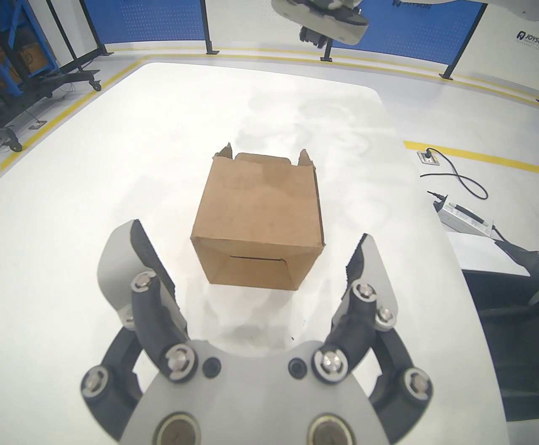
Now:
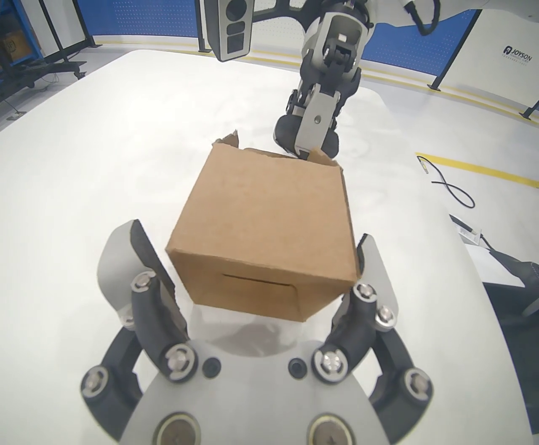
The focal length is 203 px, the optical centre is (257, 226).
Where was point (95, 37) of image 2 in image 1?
[106, 45]
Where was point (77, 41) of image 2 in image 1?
[89, 50]
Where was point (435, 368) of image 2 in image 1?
[404, 331]
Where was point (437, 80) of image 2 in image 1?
[449, 69]
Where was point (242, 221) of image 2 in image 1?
[236, 209]
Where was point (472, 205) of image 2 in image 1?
[485, 197]
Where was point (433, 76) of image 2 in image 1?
[445, 65]
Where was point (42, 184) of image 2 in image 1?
[81, 188]
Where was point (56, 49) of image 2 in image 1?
[71, 59]
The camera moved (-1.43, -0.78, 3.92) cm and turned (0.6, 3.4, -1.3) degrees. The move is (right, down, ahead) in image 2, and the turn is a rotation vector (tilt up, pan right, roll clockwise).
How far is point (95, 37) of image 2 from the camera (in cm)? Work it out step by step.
Same point in image 1: (106, 45)
Lens distortion: too large to triangulate
Depth ≈ 235.4 cm
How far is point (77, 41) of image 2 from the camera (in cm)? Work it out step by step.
Same point in image 1: (89, 50)
Lens distortion: too large to triangulate
Depth ≈ 221.7 cm
